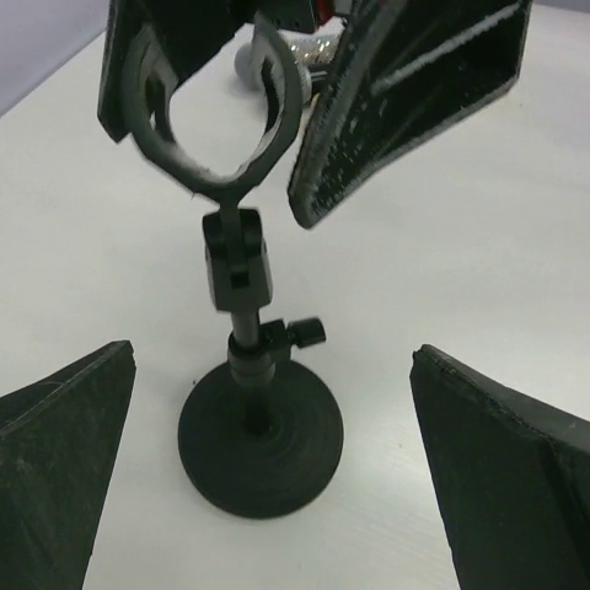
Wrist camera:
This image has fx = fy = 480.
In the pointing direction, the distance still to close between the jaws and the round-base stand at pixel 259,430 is 6 centimeters.
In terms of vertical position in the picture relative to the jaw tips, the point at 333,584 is further down.
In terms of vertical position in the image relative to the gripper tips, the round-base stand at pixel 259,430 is further down.
